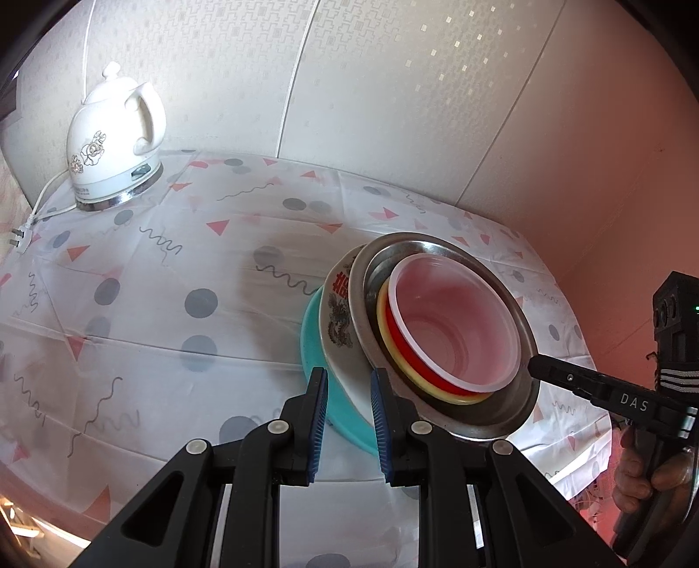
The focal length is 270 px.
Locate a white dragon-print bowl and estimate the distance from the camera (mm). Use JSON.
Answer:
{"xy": [339, 315], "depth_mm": 158}

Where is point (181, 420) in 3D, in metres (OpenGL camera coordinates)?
(-0.117, -0.081, -0.149)

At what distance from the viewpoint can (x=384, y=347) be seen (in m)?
0.153

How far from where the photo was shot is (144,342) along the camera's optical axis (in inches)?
6.67

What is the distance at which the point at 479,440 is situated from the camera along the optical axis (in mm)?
128

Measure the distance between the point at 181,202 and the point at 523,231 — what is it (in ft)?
2.610

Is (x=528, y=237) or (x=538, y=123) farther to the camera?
(x=528, y=237)

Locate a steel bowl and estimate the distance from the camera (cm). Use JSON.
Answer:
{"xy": [516, 406], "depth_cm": 15.4}

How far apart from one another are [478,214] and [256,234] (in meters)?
0.527

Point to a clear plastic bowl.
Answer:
[455, 323]

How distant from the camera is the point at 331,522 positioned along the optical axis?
0.138 metres

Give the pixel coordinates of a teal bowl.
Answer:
(313, 345)

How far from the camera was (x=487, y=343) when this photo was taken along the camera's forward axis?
0.197m

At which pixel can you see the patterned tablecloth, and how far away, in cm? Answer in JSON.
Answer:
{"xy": [175, 284], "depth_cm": 20.9}

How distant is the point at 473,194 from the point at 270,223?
0.466 m

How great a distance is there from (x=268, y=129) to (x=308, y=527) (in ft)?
1.652

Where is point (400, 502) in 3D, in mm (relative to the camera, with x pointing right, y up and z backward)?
(39, -146, -158)

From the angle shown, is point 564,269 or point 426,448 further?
point 564,269

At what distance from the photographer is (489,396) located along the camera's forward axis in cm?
15.3

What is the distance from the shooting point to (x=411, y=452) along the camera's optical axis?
71 millimetres

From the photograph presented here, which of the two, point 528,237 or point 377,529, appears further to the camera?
point 528,237

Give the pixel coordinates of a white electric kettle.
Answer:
(116, 140)

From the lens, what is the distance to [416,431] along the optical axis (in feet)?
0.243
